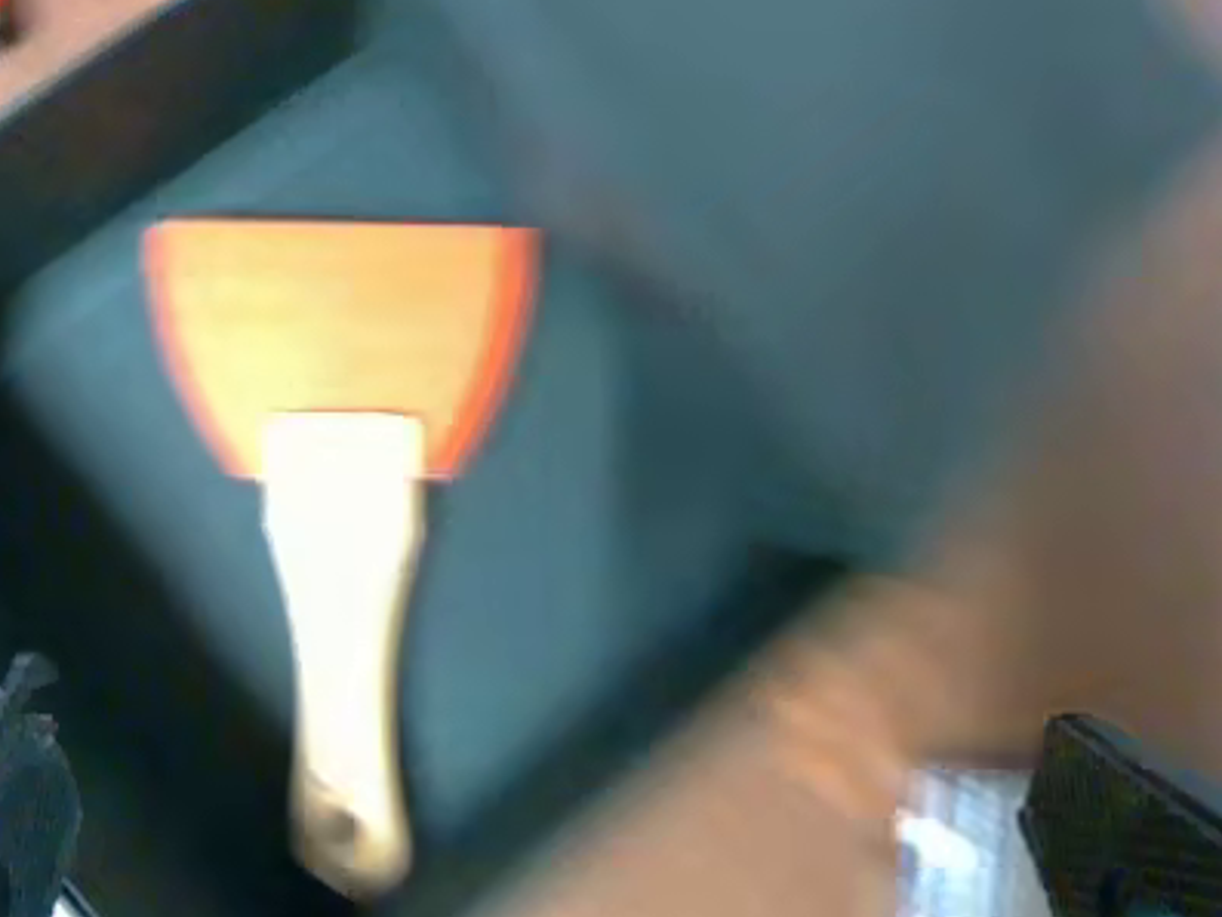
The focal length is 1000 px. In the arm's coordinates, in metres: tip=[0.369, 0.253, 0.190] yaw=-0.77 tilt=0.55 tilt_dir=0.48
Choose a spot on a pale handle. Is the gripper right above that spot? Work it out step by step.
Pale handle: at (343, 456)
Spot straight below the gripper: (412, 614)
Gap right in the image: about -0.021 m
Gap up in the image: about 0.044 m
Image right, in the arm's axes = (cos(yaw), sin(yaw)) = (cos(-0.77), sin(-0.77)) = (0.718, -0.696)
Image up, in the arm's axes = (-sin(yaw), cos(yaw)) = (0.696, 0.718)
Move = gap right * image right + gap up * image up = -0.021 * (0.718, -0.696) + 0.044 * (0.696, 0.718) = (0.016, 0.046) m
New position = tip + move = (0.369, 0.253) + (0.016, 0.046) = (0.385, 0.299) m
Distance to move = sqrt(0.016^2 + 0.046^2) = 0.049 m
Lined up (within 0.02 m)? 0.049 >= 0.02, so no
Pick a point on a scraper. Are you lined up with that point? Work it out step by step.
Scraper: at (337, 324)
Spot straight below the gripper: (412, 614)
Gap right in the image: about -0.023 m
Gap up in the image: about 0.081 m
Image right, in the arm's axes = (cos(yaw), sin(yaw)) = (cos(-0.77), sin(-0.77)) = (0.718, -0.696)
Image up, in the arm's axes = (-sin(yaw), cos(yaw)) = (0.696, 0.718)
Move = gap right * image right + gap up * image up = -0.023 * (0.718, -0.696) + 0.081 * (0.696, 0.718) = (0.040, 0.074) m
New position = tip + move = (0.369, 0.253) + (0.040, 0.074) = (0.409, 0.327) m
Distance to move = sqrt(0.040^2 + 0.074^2) = 0.084 m
Lined up (within 0.02 m)? 0.084 >= 0.02, so no
